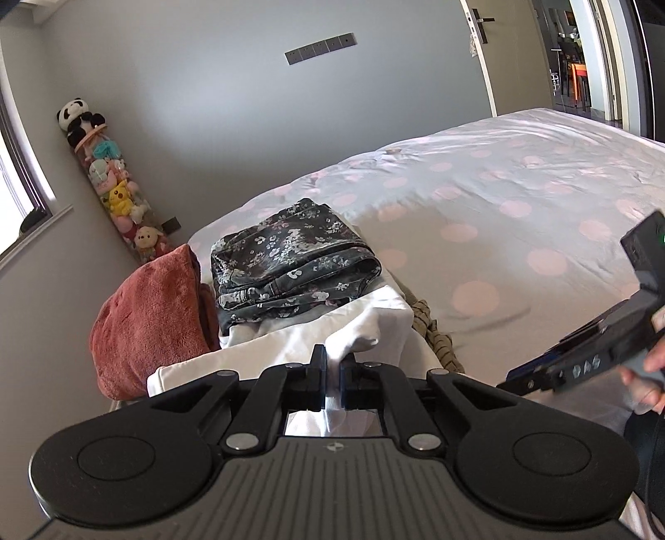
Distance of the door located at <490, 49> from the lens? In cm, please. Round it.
It's about 139 cm away.
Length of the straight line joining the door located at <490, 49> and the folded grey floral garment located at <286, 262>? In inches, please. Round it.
About 81 in.
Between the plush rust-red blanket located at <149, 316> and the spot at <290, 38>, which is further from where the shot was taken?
The spot at <290, 38> lies farther out.
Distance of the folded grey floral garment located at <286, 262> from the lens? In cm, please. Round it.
It's 41 cm away.
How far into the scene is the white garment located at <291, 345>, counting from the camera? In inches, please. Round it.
About 13 in.
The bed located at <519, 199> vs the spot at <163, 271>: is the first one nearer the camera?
nope
